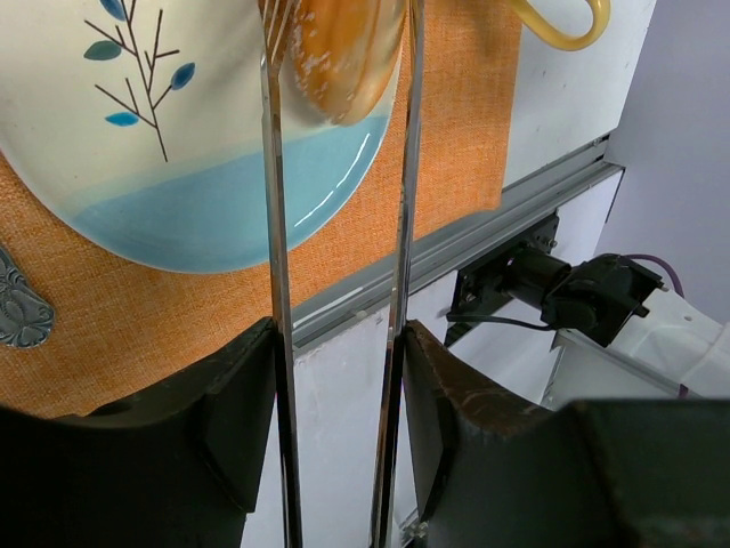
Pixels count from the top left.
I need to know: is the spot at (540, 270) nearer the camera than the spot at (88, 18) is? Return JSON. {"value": false}
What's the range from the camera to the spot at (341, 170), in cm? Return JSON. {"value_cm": 28.3}
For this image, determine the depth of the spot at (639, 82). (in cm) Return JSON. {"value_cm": 61.2}
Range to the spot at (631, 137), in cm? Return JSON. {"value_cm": 64.7}
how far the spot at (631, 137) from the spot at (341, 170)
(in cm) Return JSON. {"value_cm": 56.6}
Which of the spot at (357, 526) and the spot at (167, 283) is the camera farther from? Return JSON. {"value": "spot at (357, 526)"}
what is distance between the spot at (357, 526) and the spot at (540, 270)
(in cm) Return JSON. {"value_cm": 40.7}
